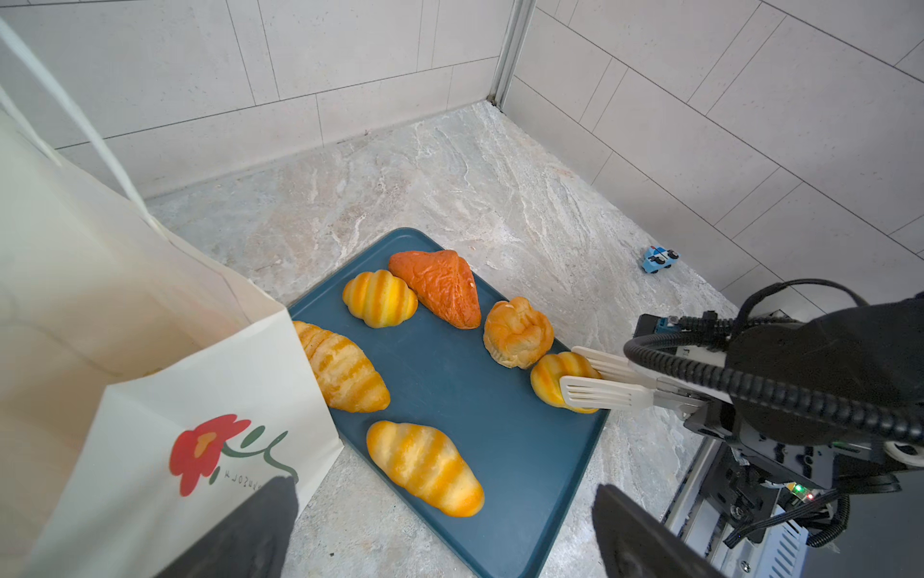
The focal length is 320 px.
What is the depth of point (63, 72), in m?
0.345
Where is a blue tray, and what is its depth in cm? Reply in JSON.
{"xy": [524, 444], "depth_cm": 37.7}
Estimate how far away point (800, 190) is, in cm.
50.7
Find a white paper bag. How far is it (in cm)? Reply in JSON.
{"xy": [152, 452], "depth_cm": 11.7}
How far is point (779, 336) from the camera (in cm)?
17.3
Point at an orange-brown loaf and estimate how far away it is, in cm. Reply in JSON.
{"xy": [438, 275], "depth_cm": 41.7}
